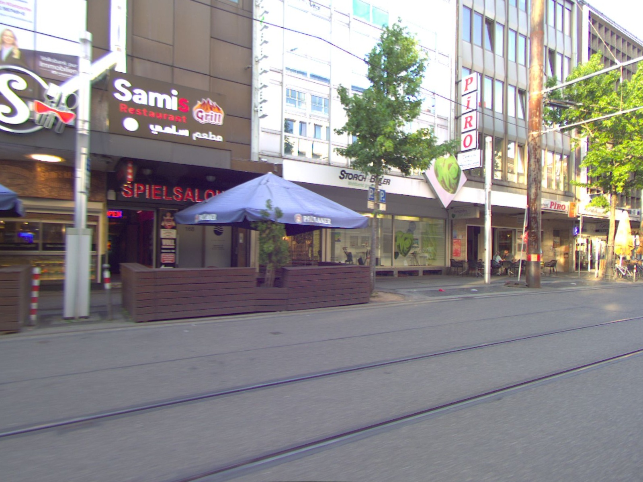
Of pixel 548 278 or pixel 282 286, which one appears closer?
pixel 282 286

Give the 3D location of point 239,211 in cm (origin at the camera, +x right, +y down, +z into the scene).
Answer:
(-177, -62, 852)

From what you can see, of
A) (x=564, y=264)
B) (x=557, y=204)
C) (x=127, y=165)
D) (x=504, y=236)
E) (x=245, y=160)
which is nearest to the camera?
(x=127, y=165)

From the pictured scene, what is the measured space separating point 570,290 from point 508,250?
9304 mm

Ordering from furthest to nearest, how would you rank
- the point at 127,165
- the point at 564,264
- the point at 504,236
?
1. the point at 564,264
2. the point at 504,236
3. the point at 127,165

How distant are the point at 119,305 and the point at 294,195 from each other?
4.91m

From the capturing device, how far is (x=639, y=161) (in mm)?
18474

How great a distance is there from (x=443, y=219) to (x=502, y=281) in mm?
5246

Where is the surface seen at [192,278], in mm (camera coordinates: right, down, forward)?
(-2660, 756, 8101)

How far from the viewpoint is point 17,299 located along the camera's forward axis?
6734mm

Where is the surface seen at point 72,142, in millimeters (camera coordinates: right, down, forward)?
(-5467, -2074, 8581)

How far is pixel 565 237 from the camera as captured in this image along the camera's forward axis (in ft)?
87.3

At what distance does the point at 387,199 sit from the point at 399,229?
5.08 feet

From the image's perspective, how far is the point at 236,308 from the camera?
8656 millimetres

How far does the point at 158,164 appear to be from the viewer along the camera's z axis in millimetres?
11271

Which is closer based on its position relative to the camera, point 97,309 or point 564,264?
point 97,309

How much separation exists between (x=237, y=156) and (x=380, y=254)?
32.1 feet

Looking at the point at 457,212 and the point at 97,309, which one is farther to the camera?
the point at 457,212

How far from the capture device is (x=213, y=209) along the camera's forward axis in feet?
31.4

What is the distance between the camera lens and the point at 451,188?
16188 millimetres

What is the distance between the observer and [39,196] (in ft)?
34.7

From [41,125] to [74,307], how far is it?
4367mm

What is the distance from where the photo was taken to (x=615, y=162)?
1923 cm
